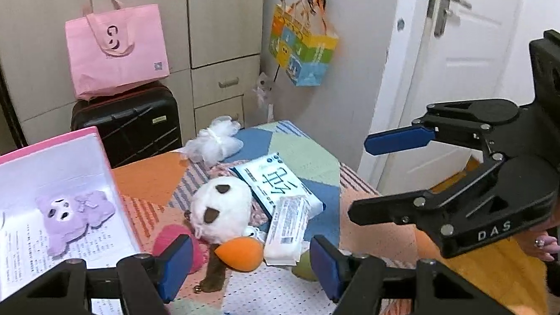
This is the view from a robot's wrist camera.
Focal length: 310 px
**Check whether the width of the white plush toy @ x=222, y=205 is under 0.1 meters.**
yep

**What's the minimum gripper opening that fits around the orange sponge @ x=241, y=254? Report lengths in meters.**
about 0.038 meters

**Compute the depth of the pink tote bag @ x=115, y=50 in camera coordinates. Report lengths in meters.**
about 0.865 meters

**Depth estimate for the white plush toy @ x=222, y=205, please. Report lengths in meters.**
about 0.349 meters

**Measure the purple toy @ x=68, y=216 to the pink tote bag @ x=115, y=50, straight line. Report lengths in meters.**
about 0.697 meters

